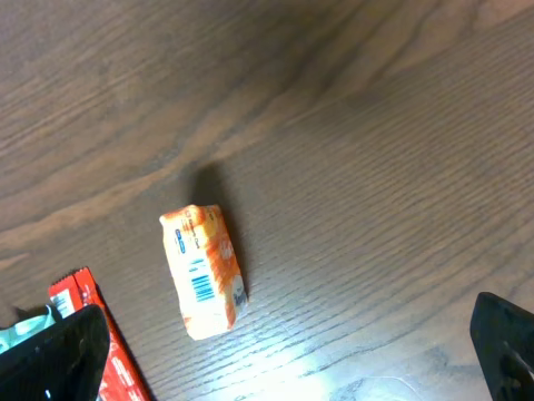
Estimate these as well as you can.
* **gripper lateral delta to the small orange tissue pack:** 0.044 meters left
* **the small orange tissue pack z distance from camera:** 0.204 meters
